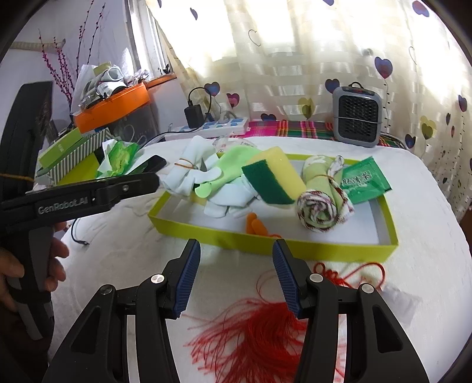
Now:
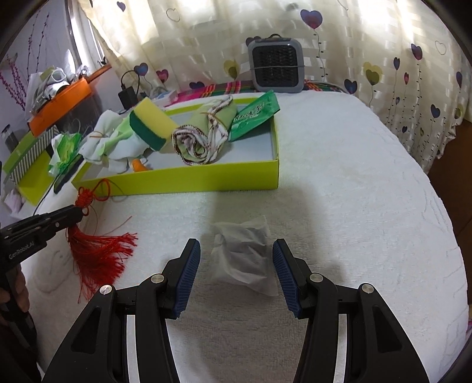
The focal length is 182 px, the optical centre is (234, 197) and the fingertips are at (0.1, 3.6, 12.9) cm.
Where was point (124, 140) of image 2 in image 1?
[230, 183]
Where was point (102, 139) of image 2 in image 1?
[192, 171]
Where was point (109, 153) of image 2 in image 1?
[211, 196]
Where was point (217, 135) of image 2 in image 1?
[346, 208]
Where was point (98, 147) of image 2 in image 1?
[187, 179]
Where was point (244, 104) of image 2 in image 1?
[346, 165]
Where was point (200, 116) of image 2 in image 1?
[323, 179]
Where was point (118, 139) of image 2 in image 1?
[223, 181]
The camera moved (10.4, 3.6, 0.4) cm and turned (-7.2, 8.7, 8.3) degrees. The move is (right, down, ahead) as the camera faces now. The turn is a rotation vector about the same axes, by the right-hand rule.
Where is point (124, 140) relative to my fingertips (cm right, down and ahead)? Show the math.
Match in image 1: (230, 183)
Lens distortion: too large to triangulate
Depth by eye ≈ 19.2 cm
Right of the camera ≈ -14.0 cm
Down from the camera ≈ -7.3 cm
Offset = (right, down, depth) - fingertips = (-14.0, -7.3, 19.2) - (0.1, 3.6, 12.9) = (-14.1, -10.9, 6.3) cm
Between the fingers? no
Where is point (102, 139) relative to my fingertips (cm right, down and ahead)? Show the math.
Match in image 1: (192, 171)
Lens distortion: too large to triangulate
Depth by eye ≈ 20.7 cm
Right of the camera ≈ -19.6 cm
Down from the camera ≈ -8.6 cm
Offset = (right, down, depth) - fingertips = (-19.6, -8.6, 20.7) - (0.1, 3.6, 12.9) = (-19.7, -12.2, 7.8) cm
Between the fingers? no
